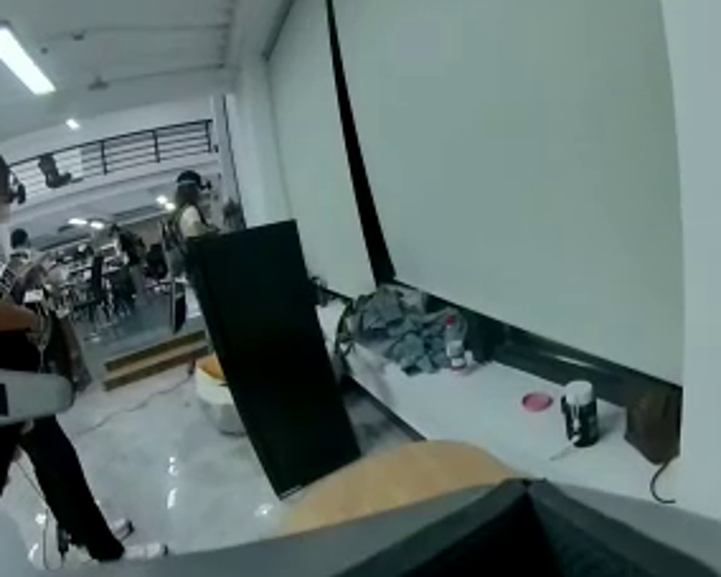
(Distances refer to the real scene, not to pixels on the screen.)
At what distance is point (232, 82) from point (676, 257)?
472.9 cm

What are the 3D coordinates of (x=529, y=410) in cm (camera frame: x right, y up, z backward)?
(47.0, -36.5, -101.1)

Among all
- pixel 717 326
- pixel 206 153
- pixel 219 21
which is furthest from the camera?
pixel 206 153

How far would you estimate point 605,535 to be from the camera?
6.1 centimetres

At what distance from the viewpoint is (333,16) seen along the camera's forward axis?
1893mm

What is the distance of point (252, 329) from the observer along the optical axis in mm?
1514

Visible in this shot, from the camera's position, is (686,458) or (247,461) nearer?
(686,458)

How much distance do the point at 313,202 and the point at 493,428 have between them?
2.271 metres

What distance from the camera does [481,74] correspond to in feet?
2.992

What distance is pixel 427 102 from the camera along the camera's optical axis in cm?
121.0

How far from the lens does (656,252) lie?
0.544 meters

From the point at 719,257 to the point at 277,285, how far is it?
1.419 m

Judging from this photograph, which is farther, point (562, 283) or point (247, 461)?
point (247, 461)

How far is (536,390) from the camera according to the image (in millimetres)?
1099

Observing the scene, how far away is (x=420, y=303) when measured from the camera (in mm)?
1729

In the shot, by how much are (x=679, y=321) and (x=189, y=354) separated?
14.054 ft

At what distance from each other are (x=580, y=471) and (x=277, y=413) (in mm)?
1179

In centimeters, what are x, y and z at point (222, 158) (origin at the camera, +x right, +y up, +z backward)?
(-175.7, 154.5, -489.9)

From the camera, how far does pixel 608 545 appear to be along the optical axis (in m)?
0.058

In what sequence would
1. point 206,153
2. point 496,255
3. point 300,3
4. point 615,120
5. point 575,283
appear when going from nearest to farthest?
point 615,120 → point 575,283 → point 496,255 → point 300,3 → point 206,153

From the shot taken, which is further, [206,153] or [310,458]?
[206,153]

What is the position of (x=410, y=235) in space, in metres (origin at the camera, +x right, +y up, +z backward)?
(0.203, 0.228, -1.651)

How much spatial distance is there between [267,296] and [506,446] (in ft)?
3.321
